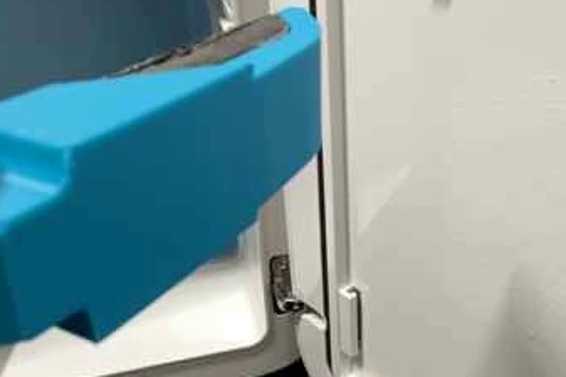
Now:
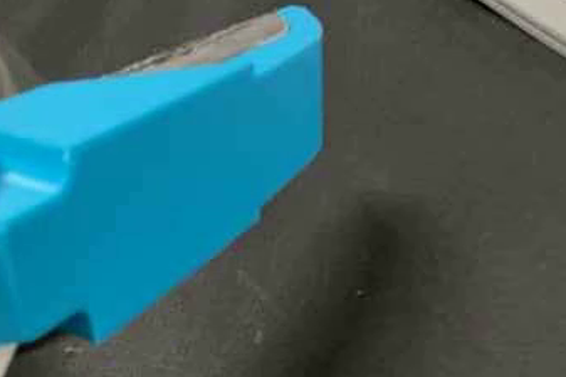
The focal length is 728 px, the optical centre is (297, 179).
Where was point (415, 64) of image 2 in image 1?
out of view
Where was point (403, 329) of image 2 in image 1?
out of view
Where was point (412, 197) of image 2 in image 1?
out of view
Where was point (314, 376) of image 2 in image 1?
out of view
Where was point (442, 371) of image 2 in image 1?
out of view
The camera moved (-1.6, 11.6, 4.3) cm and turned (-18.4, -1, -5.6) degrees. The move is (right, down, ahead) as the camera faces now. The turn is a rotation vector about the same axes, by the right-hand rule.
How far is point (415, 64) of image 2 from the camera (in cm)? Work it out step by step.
Same point in image 1: out of view, so can't triangulate
Depth by eye ≈ 28.1 cm
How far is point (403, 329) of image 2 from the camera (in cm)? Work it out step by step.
Same point in image 1: out of view, so can't triangulate
Depth by eye ≈ 20.5 cm
